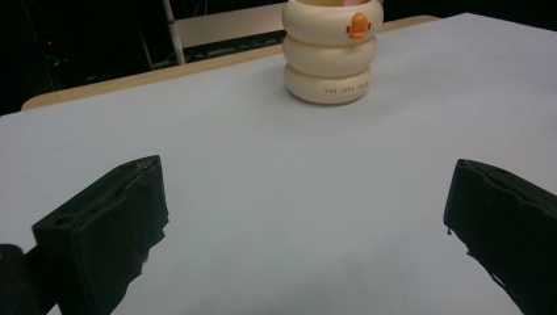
| camera proximity point (x=455, y=64) vs the cup at (x=333, y=53) | The cup at (x=333, y=53). |
| camera proximity point (x=117, y=104) vs point (x=357, y=28) | Point (x=357, y=28). |
| camera proximity point (x=396, y=45) vs point (x=488, y=64) | Point (x=488, y=64). |
| camera proximity point (x=537, y=281) vs point (x=544, y=156) | Point (x=537, y=281). |
| estimated 3D distance, point (x=455, y=64) to point (x=117, y=104) | 44.4 cm. |
| d(point (x=357, y=28), the cup at (x=333, y=53)) | 3.1 cm. |
